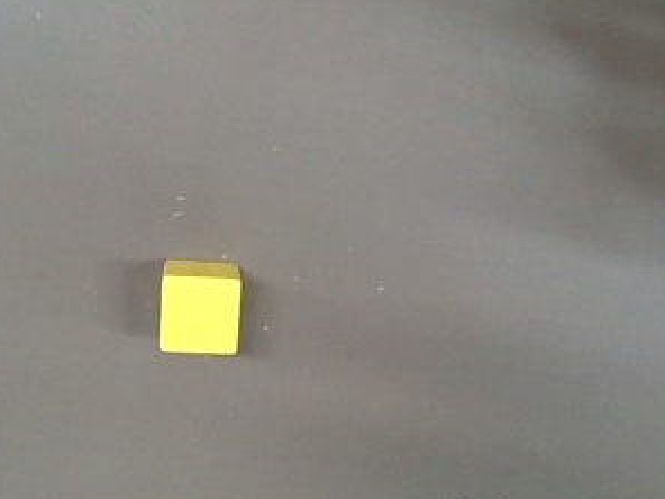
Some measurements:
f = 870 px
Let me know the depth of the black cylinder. not in the image
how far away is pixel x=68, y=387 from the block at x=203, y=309 12.7 centimetres
